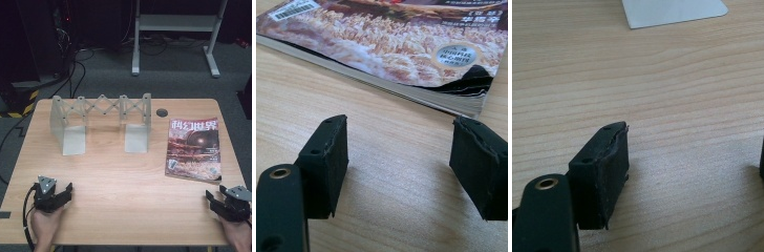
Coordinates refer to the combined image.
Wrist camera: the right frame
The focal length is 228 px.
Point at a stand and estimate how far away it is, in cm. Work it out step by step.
Pixel: (673, 11)
Endpoints: (626, 14), (723, 14)
Span in pixels = 723 - 626 = 97 px
Actual span ~ 7.9 cm
Depth = focal length * actual span / span in pixels = 228 * 7.9 / 97 = 18.6 cm
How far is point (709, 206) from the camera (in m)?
0.098
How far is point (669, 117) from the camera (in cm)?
12.5
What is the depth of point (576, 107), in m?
0.128
